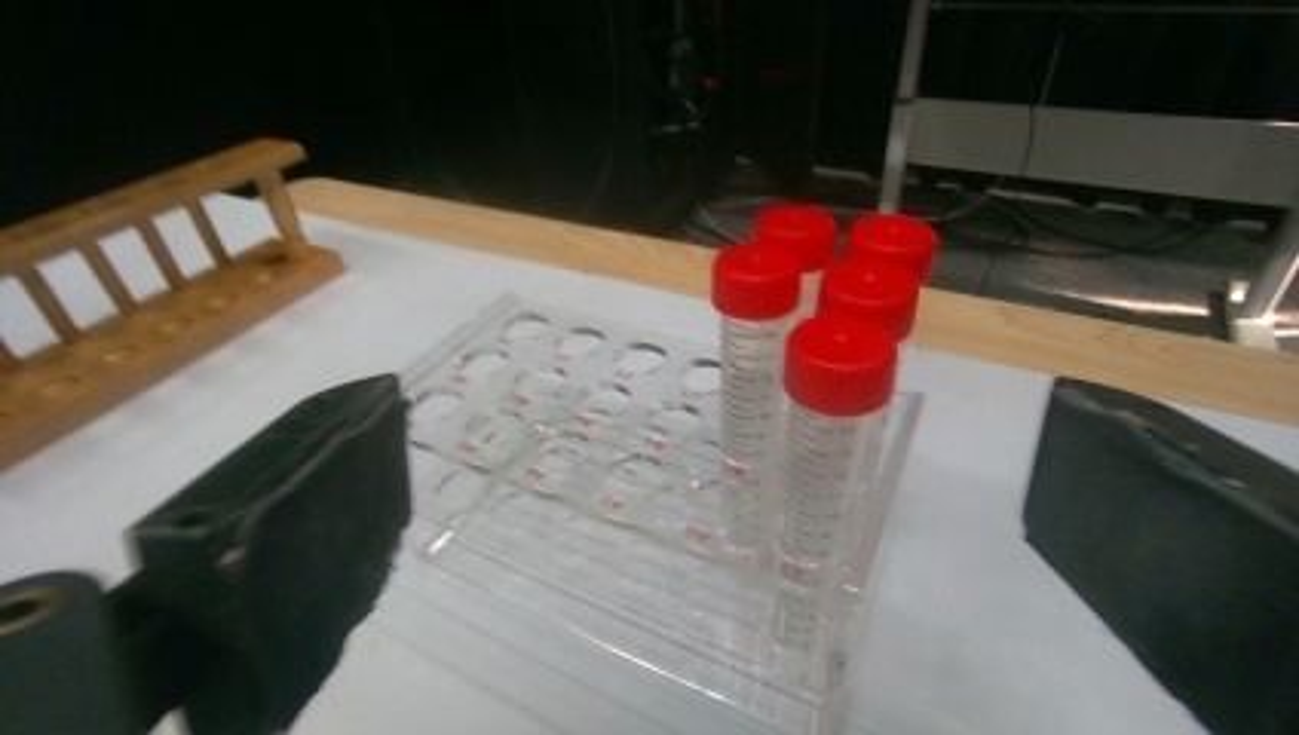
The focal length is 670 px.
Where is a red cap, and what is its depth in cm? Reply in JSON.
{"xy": [840, 350], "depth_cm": 12.3}
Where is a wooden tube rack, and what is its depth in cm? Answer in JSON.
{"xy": [105, 359], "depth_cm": 34.4}
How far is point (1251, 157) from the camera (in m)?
1.22
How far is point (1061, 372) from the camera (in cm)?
34.3
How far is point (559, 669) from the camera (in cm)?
21.0
